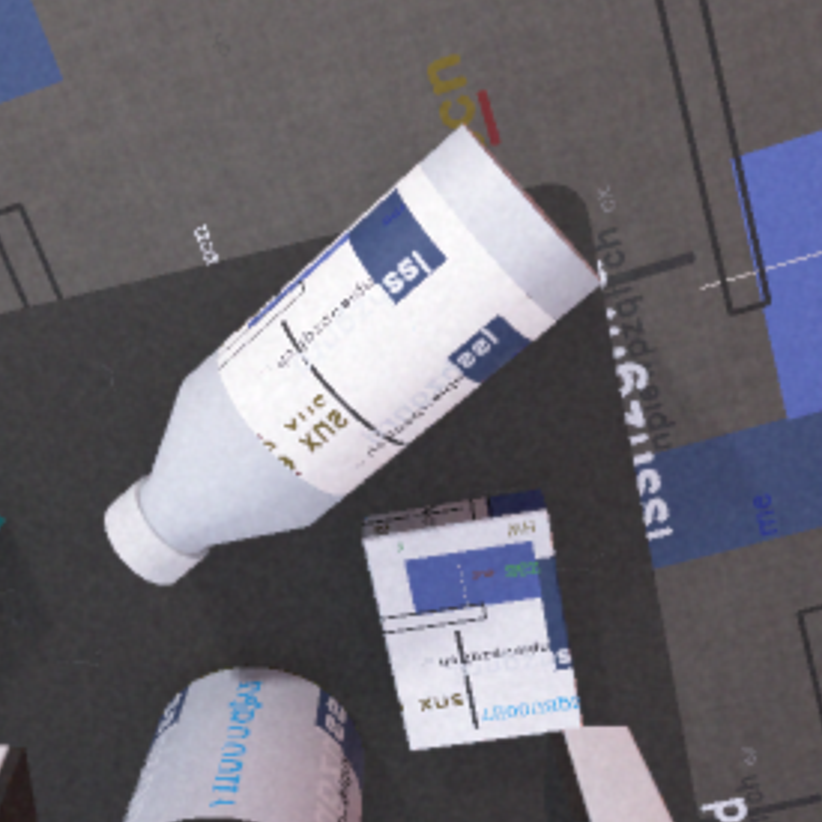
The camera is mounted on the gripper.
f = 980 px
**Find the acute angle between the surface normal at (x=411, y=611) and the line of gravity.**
~0°.

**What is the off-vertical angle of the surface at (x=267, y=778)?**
~0°.

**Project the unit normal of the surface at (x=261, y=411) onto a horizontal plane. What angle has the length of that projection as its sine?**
~24°.

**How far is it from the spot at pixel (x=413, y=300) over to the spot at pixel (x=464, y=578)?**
~0.11 m.

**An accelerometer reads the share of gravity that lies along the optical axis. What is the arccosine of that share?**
~22°.

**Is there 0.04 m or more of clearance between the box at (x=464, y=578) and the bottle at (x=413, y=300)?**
No.

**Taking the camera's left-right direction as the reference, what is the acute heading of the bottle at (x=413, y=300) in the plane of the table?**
~42°.

